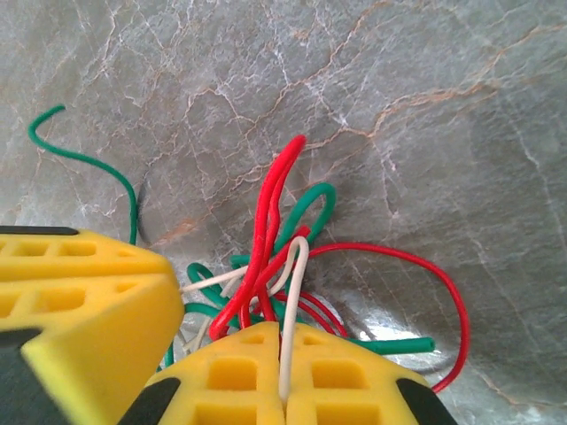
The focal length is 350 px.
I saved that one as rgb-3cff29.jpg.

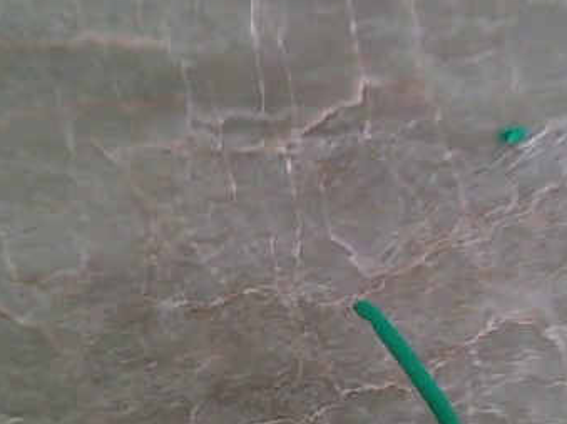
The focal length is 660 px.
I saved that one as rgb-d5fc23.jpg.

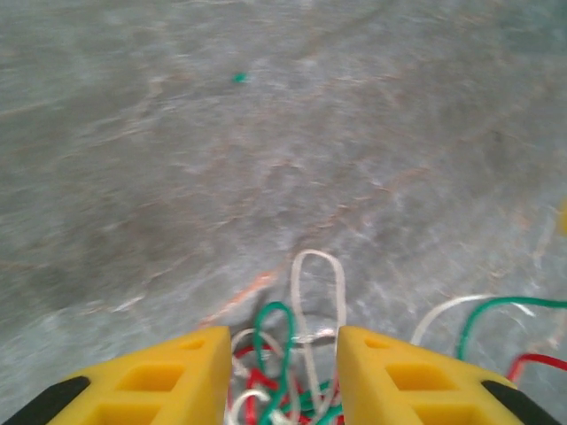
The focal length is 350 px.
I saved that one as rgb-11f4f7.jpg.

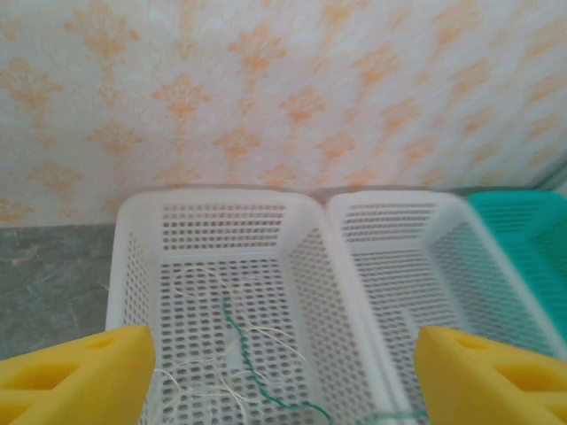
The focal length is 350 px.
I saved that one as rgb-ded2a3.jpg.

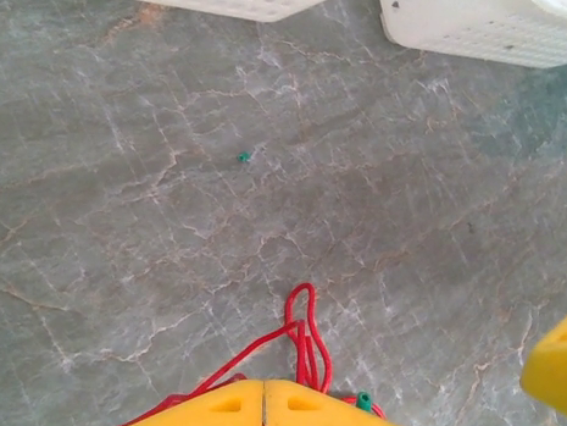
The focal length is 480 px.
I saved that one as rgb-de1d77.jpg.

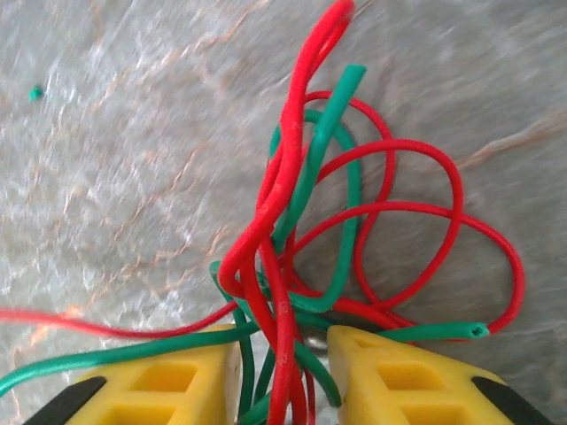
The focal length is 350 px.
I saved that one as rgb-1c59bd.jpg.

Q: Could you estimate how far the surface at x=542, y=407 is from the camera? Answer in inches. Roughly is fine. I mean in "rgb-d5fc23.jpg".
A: It's roughly 6 inches from the lens.
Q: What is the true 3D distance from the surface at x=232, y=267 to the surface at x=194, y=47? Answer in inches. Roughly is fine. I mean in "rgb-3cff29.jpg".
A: Approximately 3 inches.
